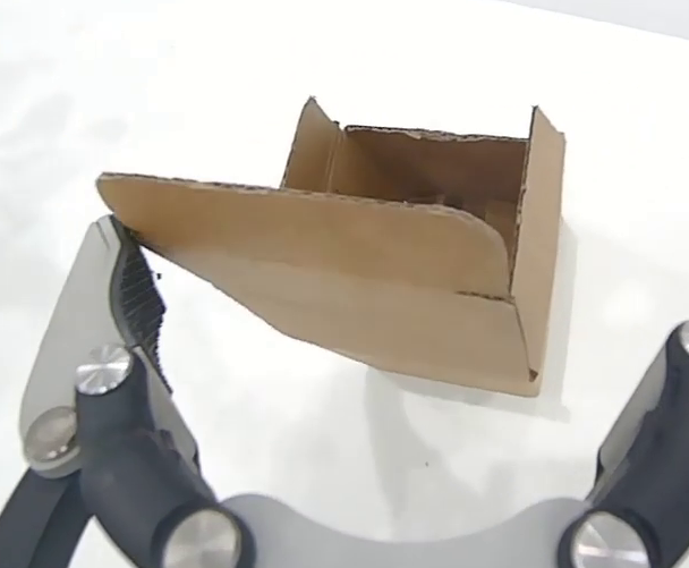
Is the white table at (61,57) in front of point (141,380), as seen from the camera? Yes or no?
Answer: No.
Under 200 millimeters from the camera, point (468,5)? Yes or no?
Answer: No.
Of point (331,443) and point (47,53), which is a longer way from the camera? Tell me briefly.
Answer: Farther: point (47,53)
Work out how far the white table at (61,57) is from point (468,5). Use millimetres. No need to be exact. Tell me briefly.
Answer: Just about 305 millimeters.
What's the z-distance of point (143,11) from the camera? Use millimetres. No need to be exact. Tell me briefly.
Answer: About 390 millimeters.
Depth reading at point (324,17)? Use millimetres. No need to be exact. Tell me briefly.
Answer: 328 millimeters.
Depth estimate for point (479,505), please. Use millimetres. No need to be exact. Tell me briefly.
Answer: Maybe 229 millimeters.
